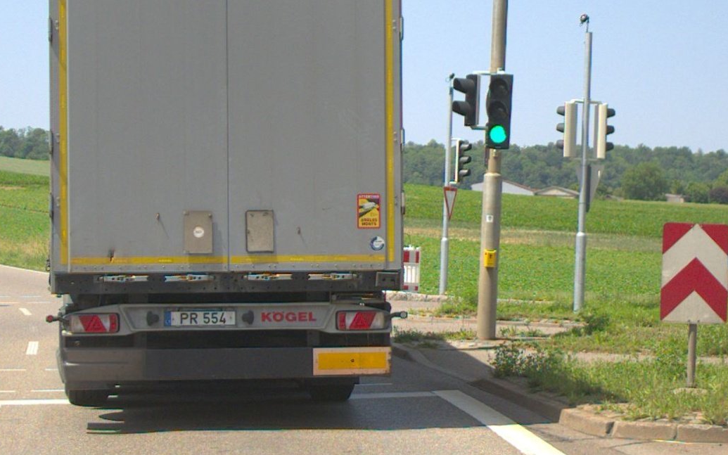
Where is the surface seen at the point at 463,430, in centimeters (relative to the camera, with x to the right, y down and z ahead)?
(71, 145, 1736)

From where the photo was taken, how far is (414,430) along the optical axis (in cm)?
1745

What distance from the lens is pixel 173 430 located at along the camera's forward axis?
57.3 ft

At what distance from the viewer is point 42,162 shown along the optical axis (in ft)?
54.0

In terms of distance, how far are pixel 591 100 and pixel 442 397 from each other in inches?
689

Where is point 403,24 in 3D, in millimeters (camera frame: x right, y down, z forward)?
(272, -1409, 16845)

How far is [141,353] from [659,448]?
12.5 feet

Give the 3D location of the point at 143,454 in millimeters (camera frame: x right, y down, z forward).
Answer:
(-1455, 1488, 15829)

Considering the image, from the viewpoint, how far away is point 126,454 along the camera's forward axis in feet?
51.9

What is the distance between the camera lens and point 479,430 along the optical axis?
1740cm

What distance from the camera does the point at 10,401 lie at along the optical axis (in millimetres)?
20077

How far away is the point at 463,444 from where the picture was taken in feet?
53.9

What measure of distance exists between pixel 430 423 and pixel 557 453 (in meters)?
2.15

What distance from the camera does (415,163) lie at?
16930 mm

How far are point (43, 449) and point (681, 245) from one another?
5044mm

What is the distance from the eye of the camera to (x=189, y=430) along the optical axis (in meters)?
17.3
